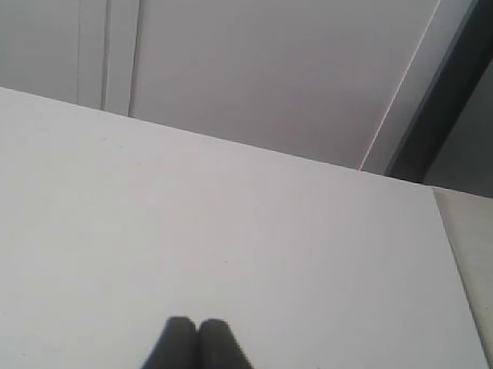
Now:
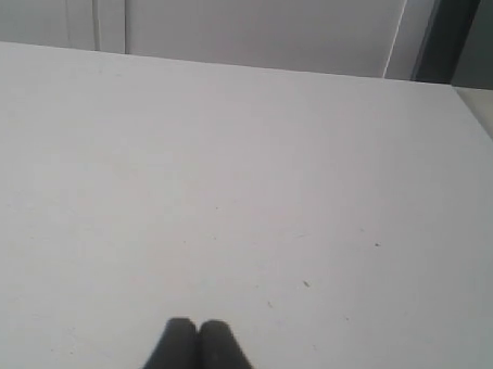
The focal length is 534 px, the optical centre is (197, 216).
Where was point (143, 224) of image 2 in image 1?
[133, 345]
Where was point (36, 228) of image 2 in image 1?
[36, 344]
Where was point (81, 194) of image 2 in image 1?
[80, 304]
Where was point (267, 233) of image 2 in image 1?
hidden
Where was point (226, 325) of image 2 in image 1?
on the gripper
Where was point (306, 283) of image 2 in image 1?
out of view
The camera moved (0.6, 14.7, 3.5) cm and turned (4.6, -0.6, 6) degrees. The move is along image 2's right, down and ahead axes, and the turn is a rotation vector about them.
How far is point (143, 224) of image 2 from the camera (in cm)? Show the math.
Same point in image 1: (133, 345)
Lens distortion: small
Corrected for the turn = (133, 345) rotated by (-4.6, 0.6, -6) degrees = (154, 397)
Shift in y = 397 − 224 = 173 px
Pixels from centre = 397 − 216 = 181 px
Depth = (focal length × move down − pixels from centre × move ahead) ÷ shift = (534 × 14.7 − 181 × 3.5) ÷ 173 = (7849.8 − 633.5) ÷ 173 = 7216.3 ÷ 173 = 41.7 cm
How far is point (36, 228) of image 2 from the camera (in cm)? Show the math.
Same point in image 1: (36, 344)
Lens distortion: small
Corrected for the turn = (36, 344) rotated by (-4.6, 0.6, -6) degrees = (55, 406)
Shift in y = 406 − 228 = 178 px
Pixels from centre = 406 − 216 = 190 px
Depth = (focal length × move down − pixels from centre × move ahead) ÷ shift = (534 × 14.7 − 190 × 3.5) ÷ 178 = (7849.8 − 665) ÷ 178 = 7184.8 ÷ 178 = 40.4 cm
